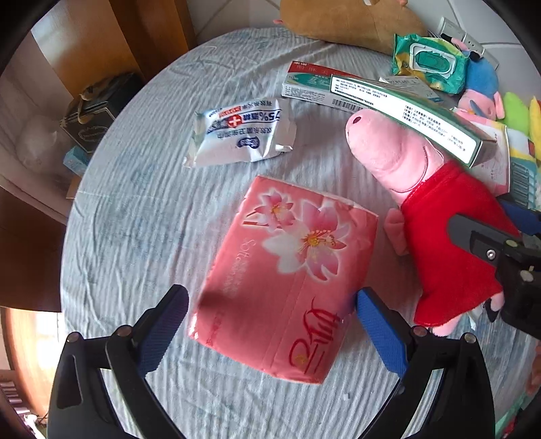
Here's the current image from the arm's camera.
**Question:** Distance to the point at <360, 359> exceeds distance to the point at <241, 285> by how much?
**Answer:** approx. 2.7 centimetres

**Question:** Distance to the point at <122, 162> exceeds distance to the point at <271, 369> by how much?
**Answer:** approx. 10.4 centimetres

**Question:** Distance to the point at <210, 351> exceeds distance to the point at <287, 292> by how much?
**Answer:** approx. 3.5 centimetres

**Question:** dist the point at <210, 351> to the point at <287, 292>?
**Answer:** approx. 9.3 centimetres

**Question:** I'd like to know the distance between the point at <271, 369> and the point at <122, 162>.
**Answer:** approx. 26.2 centimetres

